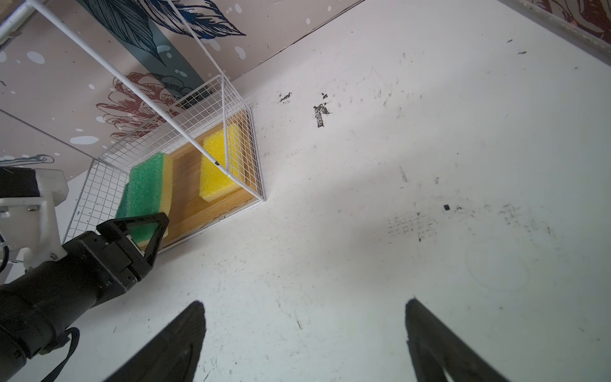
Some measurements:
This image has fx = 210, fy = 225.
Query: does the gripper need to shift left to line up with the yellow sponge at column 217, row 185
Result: yep
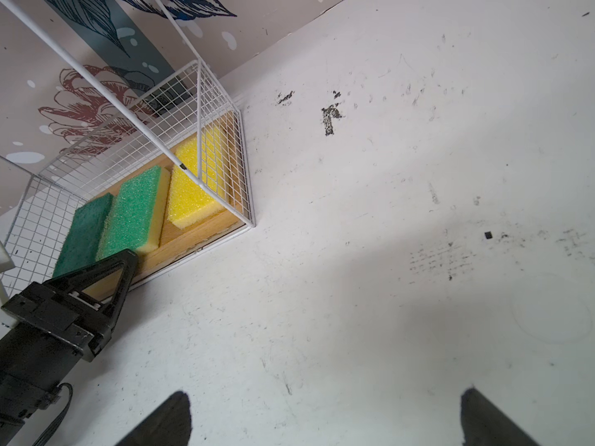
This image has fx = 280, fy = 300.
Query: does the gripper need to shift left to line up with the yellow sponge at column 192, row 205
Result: yep
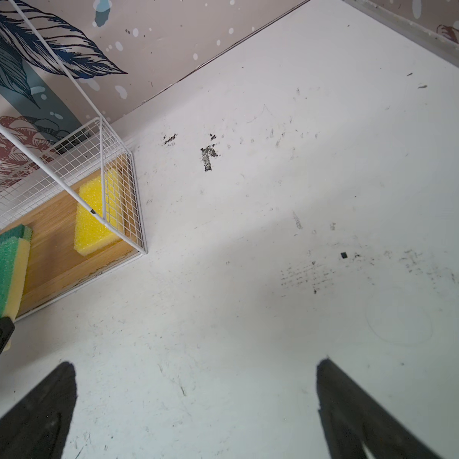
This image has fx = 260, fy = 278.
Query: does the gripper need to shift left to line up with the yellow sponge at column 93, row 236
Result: yep
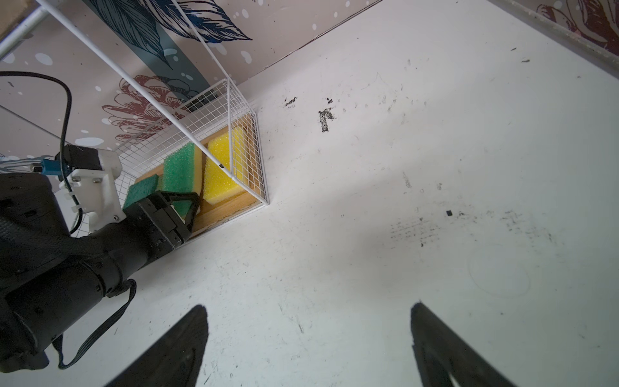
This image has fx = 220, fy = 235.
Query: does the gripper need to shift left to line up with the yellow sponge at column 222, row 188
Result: yep
